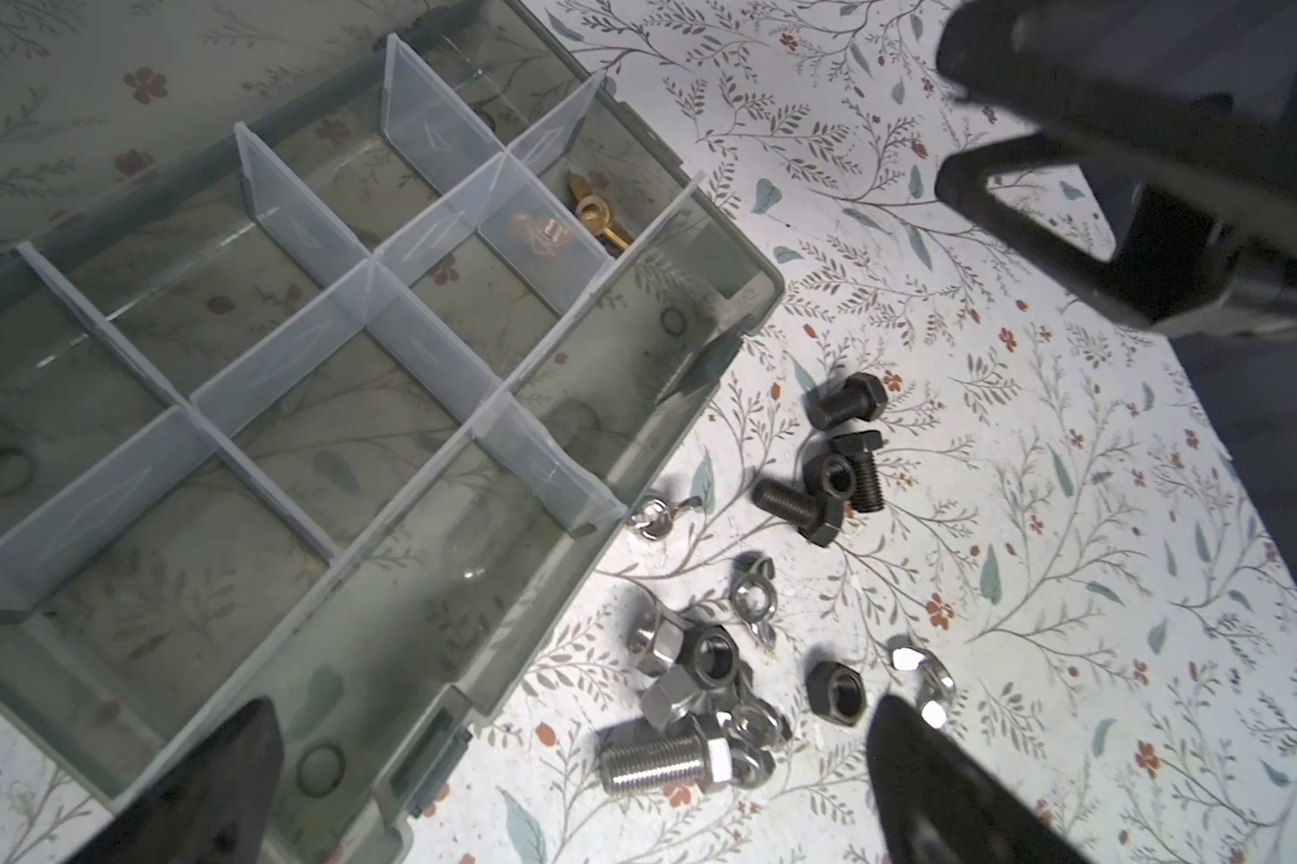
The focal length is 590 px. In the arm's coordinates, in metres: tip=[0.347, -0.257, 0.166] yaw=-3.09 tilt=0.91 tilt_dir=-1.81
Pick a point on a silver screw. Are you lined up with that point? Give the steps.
Silver screw: pixel (659, 755)
Where the gripper would land if lowered straight down: (437, 684)
Offset right in the image ~ 0.086 m
Offset up in the image ~ -0.024 m
Image right, in the arm's axes = (cos(yaw), sin(yaw)) = (cos(-3.09), sin(-3.09)) = (-0.999, -0.052)
Image up, in the arm's axes = (-sin(yaw), cos(yaw)) = (0.052, -0.999)
Move = offset right * image right + offset up * image up = 0.086 * (-0.999, -0.052) + (-0.024) * (0.052, -0.999) = (-0.087, 0.020) m
Target = tip + move = (0.347, -0.257) + (-0.087, 0.020) = (0.260, -0.237) m
Distance to move = sqrt((-0.087)**2 + 0.020**2) = 0.089 m
Lined up (within 0.02 m)? 0.089 >= 0.02, so no
